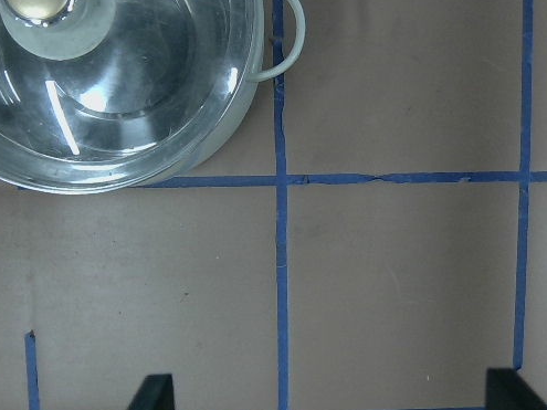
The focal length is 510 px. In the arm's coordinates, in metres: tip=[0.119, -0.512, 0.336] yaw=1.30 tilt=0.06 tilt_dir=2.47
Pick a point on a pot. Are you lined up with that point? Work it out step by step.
Pot: pixel (209, 142)
Spot straight below the gripper: (294, 244)
Error right in the image ≈ -0.066 m
Error up in the image ≈ 0.093 m
Image right, in the arm's axes = (cos(yaw), sin(yaw)) = (cos(1.30), sin(1.30)) = (0.267, 0.964)
Image up, in the arm's axes = (-sin(yaw), cos(yaw)) = (-0.964, 0.267)
Move = error right * image right + error up * image up = -0.066 * (0.267, 0.964) + 0.093 * (-0.964, 0.267) = (-0.107, -0.039) m
Goal = tip + move = (0.119, -0.512) + (-0.107, -0.039) = (0.012, -0.551) m
Length of the move = sqrt((-0.107)^2 + (-0.039)^2) = 0.114 m
Lined up (within 0.02 m)? 0.114 >= 0.02, so no
